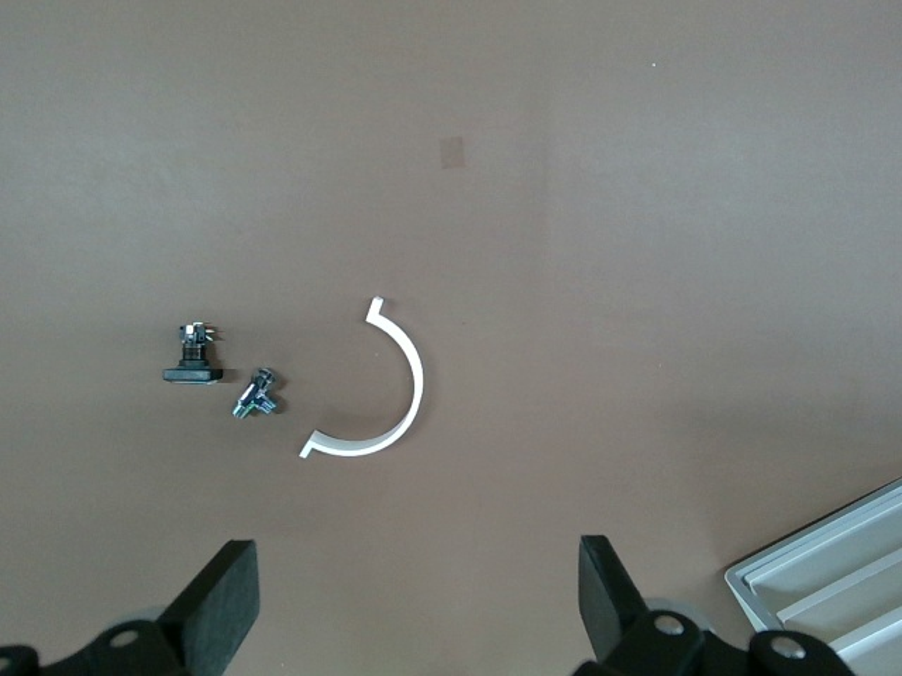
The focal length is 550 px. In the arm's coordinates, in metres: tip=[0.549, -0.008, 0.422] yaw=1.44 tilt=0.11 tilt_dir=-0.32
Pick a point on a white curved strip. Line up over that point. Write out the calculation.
White curved strip: pixel (419, 378)
Where the gripper would land: (454, 322)
Offset right in the image ≈ -0.038 m
Offset up in the image ≈ -0.057 m
Image right, in the arm's axes = (cos(yaw), sin(yaw)) = (cos(1.44), sin(1.44)) = (0.130, 0.991)
Image up, in the arm's axes = (-sin(yaw), cos(yaw)) = (-0.991, 0.130)
Move = offset right * image right + offset up * image up = -0.038 * (0.130, 0.991) + (-0.057) * (-0.991, 0.130) = (0.052, -0.045) m
New position = tip + move = (0.549, -0.008) + (0.052, -0.045) = (0.601, -0.053) m
Length of the move = sqrt(0.052^2 + (-0.045)^2) = 0.069 m
Lined up already (within 0.02 m)? 0.069 >= 0.02, so no
